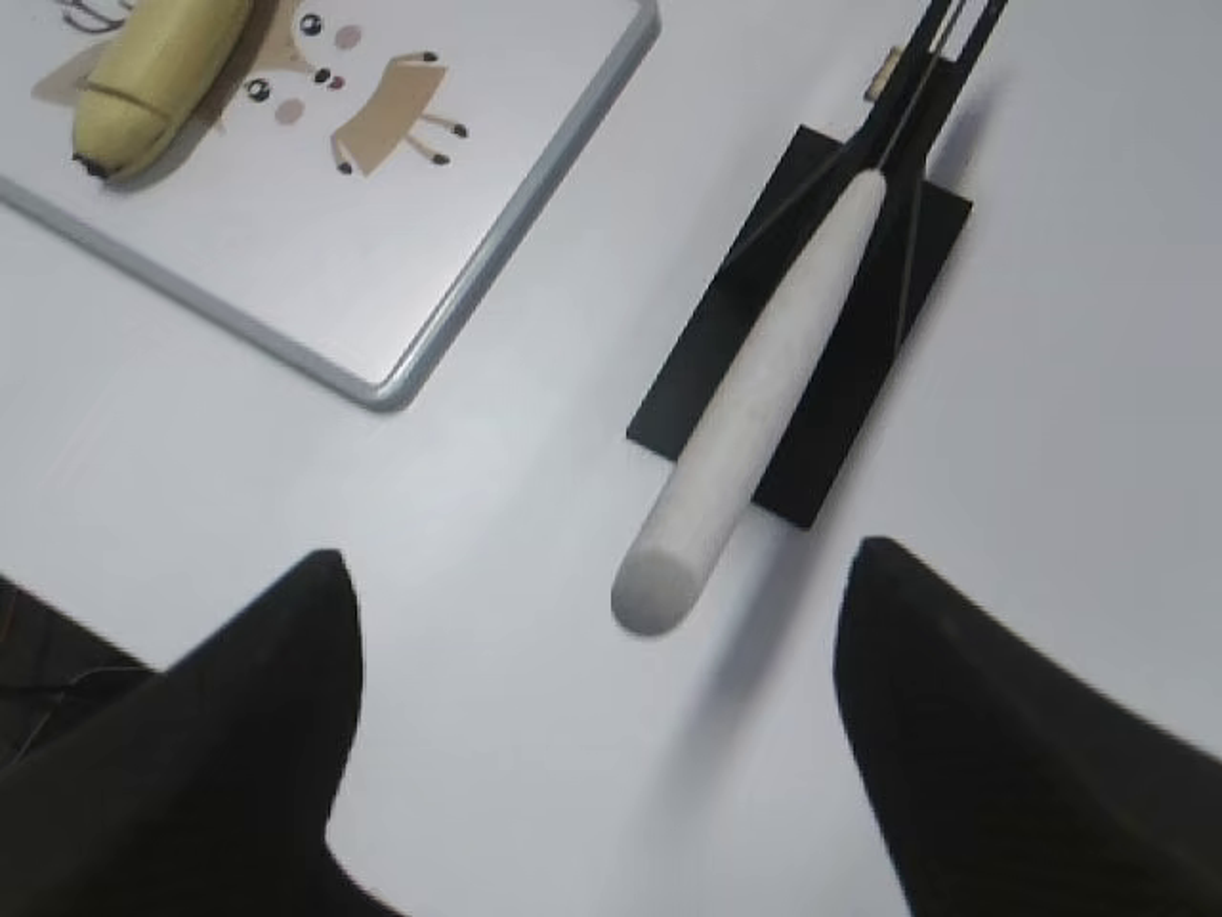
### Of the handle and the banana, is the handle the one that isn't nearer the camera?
no

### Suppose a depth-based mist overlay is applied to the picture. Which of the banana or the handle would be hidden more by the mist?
the banana

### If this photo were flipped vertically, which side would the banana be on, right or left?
left

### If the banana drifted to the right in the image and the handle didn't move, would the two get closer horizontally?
yes

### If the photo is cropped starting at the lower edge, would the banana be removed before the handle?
no

